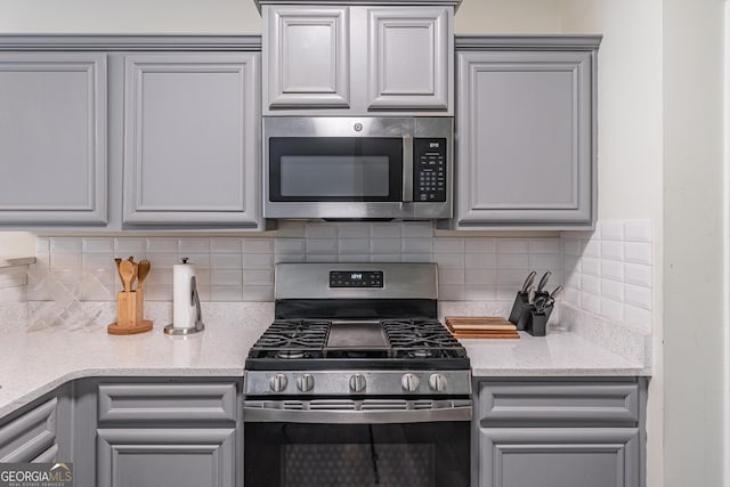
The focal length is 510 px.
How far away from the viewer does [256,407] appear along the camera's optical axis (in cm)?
161

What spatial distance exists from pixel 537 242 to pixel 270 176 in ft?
4.08

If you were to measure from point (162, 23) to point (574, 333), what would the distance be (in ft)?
7.47

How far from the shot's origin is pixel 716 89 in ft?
5.13

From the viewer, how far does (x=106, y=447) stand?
1655 millimetres

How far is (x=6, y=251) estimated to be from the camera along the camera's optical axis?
2309mm

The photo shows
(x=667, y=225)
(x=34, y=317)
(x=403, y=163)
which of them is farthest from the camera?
(x=34, y=317)

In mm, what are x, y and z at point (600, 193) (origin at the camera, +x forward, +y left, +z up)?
(1952, -903, 192)

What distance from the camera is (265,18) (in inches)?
75.2

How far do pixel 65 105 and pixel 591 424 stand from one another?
221 cm

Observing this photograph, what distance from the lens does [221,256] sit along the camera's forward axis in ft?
7.62

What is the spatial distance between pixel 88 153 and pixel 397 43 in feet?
4.11

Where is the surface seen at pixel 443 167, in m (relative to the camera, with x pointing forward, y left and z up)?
(1.91, -0.29, 0.29)

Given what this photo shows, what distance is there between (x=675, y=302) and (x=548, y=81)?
0.93m

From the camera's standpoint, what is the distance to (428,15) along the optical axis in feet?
6.28

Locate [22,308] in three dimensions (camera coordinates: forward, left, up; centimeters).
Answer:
(225, 152, -29)

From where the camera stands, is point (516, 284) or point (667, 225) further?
point (516, 284)

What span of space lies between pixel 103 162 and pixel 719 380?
225 cm

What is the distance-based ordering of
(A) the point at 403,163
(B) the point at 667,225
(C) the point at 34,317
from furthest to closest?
1. (C) the point at 34,317
2. (A) the point at 403,163
3. (B) the point at 667,225

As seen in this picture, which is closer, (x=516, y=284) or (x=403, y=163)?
(x=403, y=163)

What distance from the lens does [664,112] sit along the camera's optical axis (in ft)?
5.12

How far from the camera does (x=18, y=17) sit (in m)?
2.29
